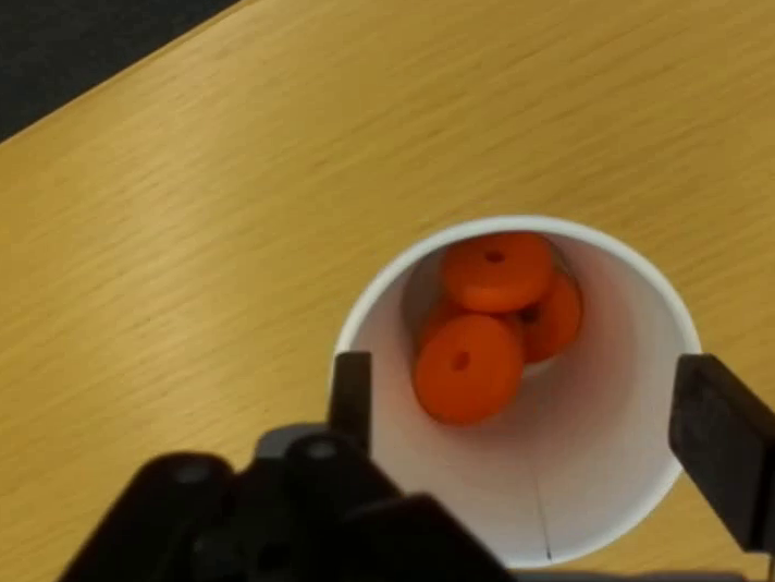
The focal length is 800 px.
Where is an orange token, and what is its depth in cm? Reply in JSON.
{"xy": [500, 264], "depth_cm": 26.6}
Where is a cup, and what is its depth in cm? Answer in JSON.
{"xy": [553, 474], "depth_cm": 22.7}
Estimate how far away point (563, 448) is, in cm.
23.6
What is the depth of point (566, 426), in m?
0.245
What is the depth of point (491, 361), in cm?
26.3
